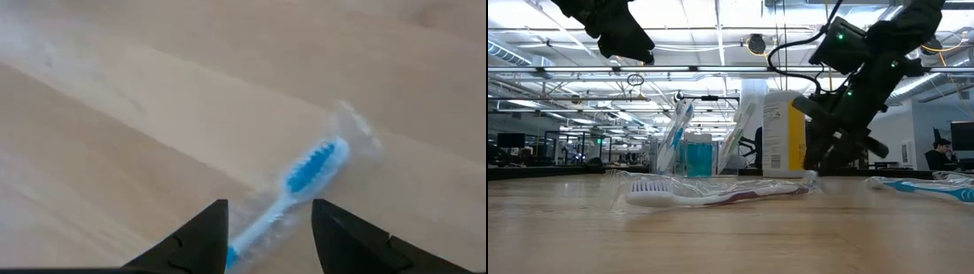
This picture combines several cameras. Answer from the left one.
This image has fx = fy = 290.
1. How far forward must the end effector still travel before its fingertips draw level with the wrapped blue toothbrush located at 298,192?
17 millimetres
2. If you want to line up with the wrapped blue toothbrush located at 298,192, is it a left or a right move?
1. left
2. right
2
